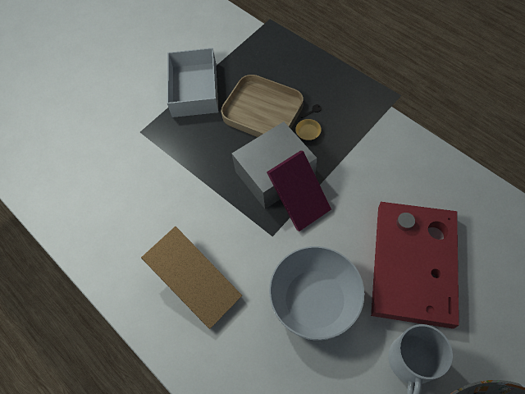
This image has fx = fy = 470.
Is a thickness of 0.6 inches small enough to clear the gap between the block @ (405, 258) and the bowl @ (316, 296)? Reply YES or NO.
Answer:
YES
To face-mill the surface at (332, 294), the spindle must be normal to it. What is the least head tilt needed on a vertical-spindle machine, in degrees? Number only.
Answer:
0
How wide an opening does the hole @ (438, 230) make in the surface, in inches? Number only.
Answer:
1.4
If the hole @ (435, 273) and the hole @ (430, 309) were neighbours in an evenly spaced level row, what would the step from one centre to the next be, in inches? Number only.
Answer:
2.6
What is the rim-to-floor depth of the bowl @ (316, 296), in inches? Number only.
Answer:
2.1
